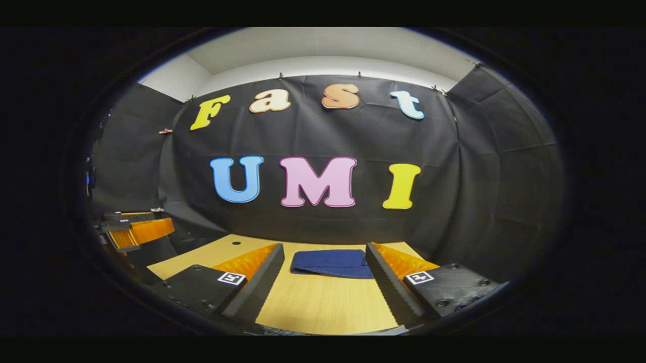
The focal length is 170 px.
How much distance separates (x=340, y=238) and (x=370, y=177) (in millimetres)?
337

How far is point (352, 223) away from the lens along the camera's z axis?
2.257 feet

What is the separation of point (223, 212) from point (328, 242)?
0.546 metres

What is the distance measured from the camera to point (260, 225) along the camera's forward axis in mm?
698

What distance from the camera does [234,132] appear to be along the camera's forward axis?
0.639 metres

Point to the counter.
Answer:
[323,307]

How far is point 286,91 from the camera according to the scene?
0.613 metres

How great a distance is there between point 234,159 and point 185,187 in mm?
347

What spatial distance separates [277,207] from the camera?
0.684m

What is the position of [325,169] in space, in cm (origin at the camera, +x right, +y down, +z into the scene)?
(0.7, -7.6, 65.1)

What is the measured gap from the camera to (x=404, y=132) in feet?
2.013

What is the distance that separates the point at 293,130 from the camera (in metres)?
0.633

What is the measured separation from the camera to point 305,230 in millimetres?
698

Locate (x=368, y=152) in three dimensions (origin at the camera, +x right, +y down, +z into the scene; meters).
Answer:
(0.183, -0.155, 0.636)

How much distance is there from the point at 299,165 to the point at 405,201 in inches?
19.72
